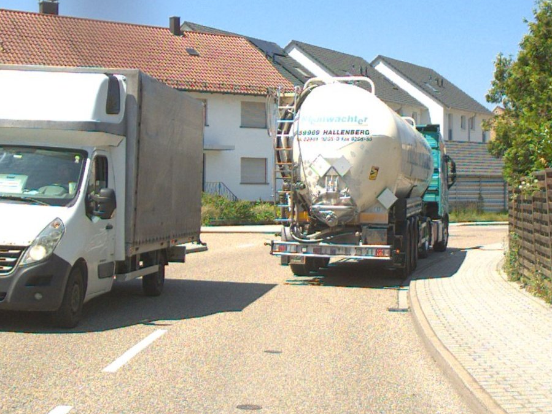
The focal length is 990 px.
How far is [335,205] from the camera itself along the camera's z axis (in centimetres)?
1847

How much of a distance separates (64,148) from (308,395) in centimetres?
594

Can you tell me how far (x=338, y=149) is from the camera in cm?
1851

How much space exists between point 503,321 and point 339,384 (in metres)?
4.21

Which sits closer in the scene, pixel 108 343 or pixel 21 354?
pixel 21 354

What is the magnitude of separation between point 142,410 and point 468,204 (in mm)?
54918

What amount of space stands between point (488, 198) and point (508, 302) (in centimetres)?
4987

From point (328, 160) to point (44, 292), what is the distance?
320 inches

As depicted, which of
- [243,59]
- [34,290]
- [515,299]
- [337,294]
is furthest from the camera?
[243,59]

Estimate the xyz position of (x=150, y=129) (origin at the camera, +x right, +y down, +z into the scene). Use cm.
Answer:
(-178, -103, 1400)

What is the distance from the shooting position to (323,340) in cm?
1137

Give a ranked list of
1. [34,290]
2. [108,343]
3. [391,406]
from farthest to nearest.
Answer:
[34,290], [108,343], [391,406]

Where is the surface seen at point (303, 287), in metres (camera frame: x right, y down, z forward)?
(0.50, 1.43, 18.40)

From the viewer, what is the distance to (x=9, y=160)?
44.7 feet

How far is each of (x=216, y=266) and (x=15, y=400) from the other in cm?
1527

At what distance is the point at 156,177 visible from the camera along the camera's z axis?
14.4m

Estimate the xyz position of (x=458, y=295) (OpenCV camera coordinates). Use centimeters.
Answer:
(294, 135, 1590)

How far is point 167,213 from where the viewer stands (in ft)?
50.4

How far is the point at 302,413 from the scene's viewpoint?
746 cm

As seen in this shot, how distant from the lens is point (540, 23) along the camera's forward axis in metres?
18.2

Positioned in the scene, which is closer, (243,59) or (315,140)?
(315,140)

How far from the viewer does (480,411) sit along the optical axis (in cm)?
758

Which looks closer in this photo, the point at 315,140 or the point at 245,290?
the point at 245,290
